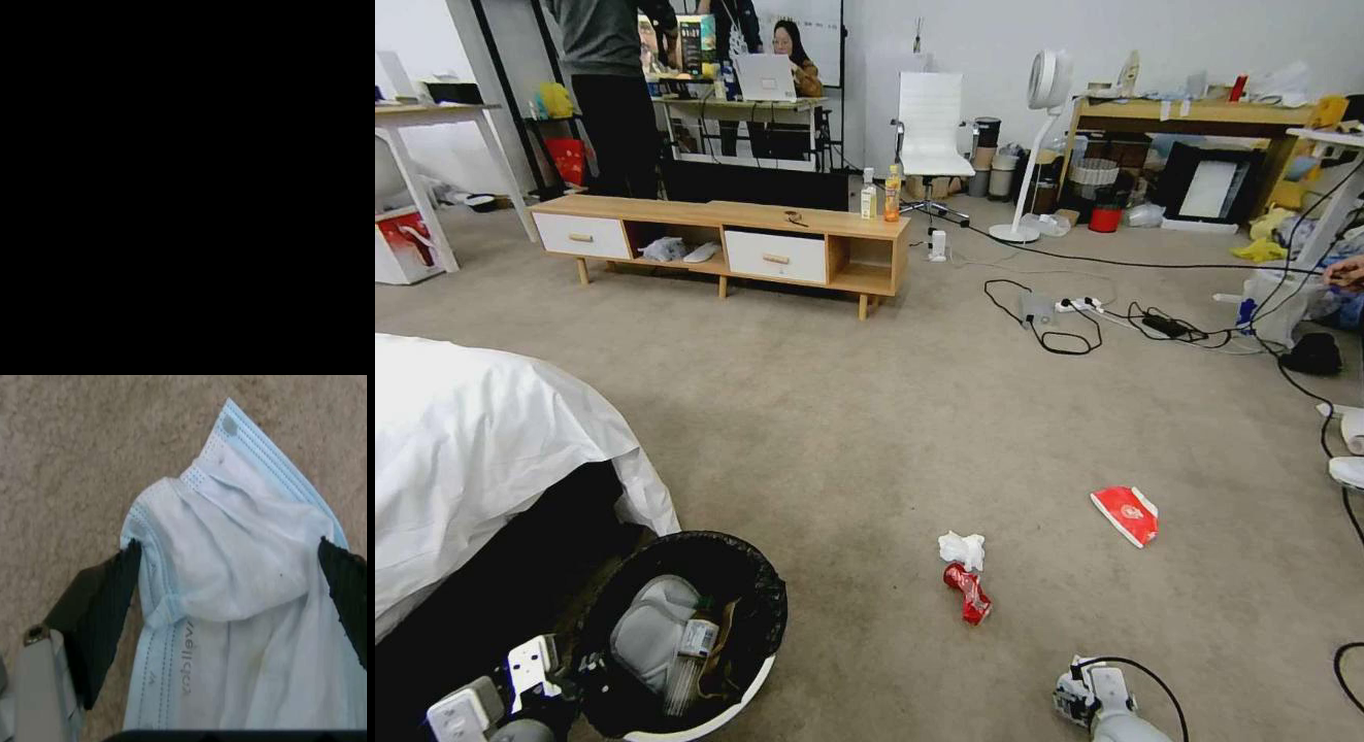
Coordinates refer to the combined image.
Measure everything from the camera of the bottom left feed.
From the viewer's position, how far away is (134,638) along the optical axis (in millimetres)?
128

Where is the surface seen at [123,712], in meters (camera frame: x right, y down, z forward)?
(-0.027, 0.053, 0.124)

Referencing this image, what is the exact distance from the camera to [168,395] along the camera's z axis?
5.37 inches

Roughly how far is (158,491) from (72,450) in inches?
1.59

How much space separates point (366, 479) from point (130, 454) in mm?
140

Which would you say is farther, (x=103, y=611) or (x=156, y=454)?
(x=156, y=454)

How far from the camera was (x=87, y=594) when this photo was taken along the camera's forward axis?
9.4 centimetres

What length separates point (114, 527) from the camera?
126 millimetres

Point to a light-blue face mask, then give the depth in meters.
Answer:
(235, 590), 0.129 meters

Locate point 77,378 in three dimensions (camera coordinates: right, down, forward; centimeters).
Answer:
(-4.9, -6.3, 13.0)

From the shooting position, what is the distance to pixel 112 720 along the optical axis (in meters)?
0.123

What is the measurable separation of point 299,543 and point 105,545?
0.097 meters

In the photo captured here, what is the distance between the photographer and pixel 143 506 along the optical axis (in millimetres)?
127

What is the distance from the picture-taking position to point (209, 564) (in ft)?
0.426

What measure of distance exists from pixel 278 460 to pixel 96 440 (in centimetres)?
9.2

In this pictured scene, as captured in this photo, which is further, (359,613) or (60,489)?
(60,489)

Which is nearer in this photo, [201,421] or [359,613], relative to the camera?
[359,613]

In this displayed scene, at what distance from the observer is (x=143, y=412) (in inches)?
5.26
